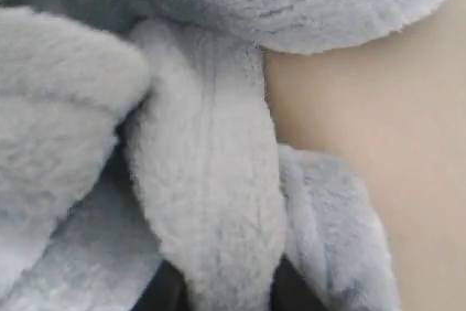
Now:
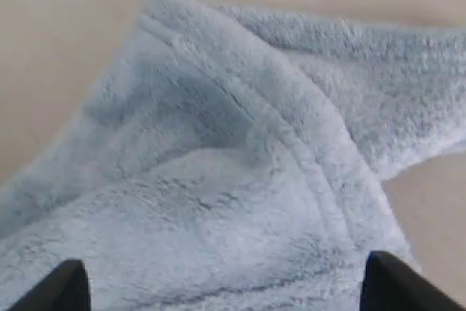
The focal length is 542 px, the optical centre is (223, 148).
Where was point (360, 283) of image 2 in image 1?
on the gripper
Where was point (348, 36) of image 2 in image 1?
out of view
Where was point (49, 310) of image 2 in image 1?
on the gripper
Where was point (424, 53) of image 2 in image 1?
out of view
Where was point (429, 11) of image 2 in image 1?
out of view
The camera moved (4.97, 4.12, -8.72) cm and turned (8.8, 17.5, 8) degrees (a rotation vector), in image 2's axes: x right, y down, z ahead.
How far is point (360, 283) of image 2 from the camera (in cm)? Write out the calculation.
Match in image 1: it moves with the camera, so can't triangulate
Depth by eye ≈ 10.5 cm
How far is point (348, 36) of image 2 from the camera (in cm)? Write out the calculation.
Match in image 1: out of view, so can't triangulate
Depth by eye ≈ 22.5 cm
